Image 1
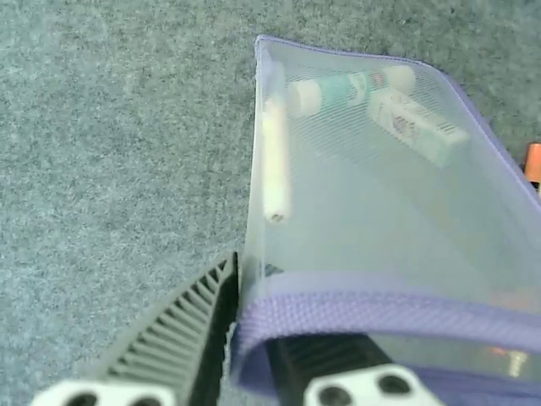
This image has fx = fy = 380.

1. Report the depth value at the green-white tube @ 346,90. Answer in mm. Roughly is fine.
223 millimeters.
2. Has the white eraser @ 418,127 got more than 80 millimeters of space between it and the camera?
Yes.
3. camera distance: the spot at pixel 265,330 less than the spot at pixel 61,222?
Yes.
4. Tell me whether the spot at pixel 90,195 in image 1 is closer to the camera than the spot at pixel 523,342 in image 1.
No.
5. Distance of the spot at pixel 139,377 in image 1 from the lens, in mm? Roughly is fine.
81 millimeters.
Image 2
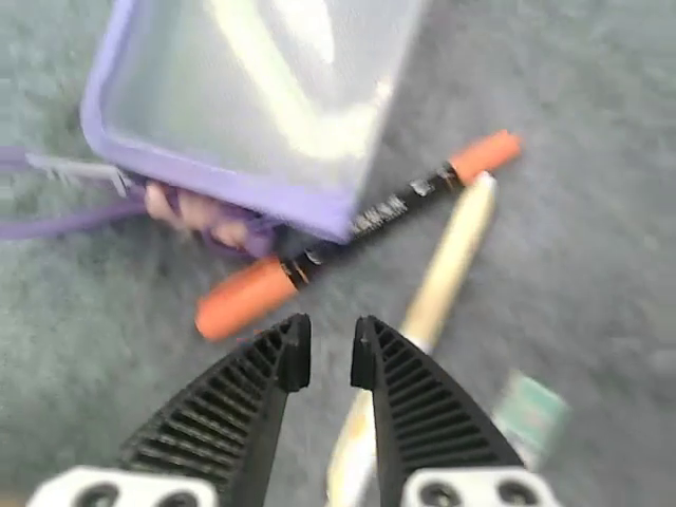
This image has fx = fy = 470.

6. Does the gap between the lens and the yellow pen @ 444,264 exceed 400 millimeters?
No.
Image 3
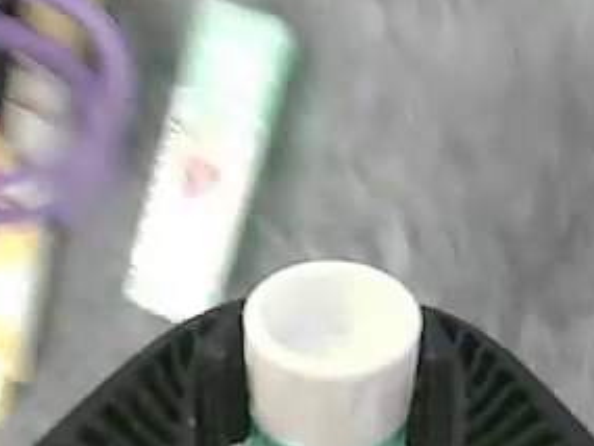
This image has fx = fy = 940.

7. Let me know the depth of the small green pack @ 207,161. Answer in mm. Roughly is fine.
187 millimeters.
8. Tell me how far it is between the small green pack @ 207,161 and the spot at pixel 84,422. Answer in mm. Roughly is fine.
87 millimeters.
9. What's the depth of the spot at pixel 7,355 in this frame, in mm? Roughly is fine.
203 millimeters.
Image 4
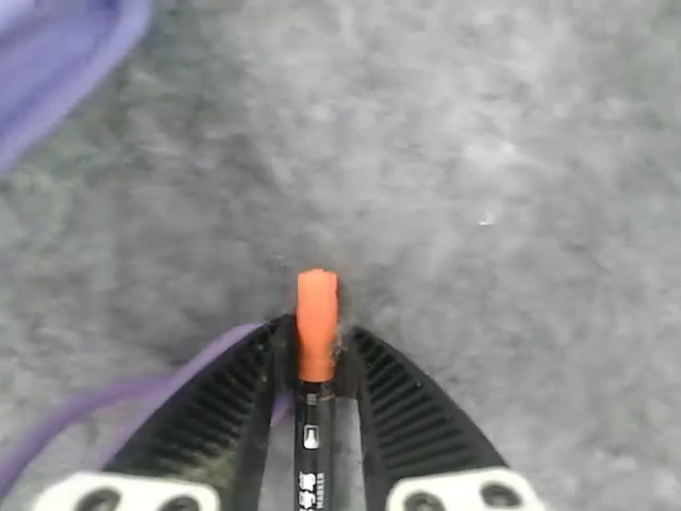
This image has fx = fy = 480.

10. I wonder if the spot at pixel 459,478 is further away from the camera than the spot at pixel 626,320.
No.
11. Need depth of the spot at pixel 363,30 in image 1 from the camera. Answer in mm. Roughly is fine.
259 millimeters.
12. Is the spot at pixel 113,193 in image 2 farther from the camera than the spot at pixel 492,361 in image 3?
Yes.
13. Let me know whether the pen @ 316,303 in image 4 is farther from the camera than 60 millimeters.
Yes.
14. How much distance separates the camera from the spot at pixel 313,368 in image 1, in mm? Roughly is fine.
83 millimeters.
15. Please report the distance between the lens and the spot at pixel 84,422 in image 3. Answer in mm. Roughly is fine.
107 millimeters.
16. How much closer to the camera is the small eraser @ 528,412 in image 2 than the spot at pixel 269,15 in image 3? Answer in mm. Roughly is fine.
34 millimeters.
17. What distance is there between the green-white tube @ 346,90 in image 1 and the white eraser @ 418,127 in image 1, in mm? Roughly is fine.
47 millimeters.
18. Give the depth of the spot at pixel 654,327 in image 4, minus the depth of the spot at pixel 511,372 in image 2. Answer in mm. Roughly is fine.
-60 millimeters.
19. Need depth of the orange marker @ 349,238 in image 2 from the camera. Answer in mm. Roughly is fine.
184 millimeters.
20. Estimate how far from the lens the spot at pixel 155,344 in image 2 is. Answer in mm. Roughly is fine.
193 millimeters.
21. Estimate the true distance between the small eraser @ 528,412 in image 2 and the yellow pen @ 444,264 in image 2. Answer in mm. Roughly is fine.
58 millimeters.
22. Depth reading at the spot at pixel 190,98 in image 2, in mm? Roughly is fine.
204 millimeters.
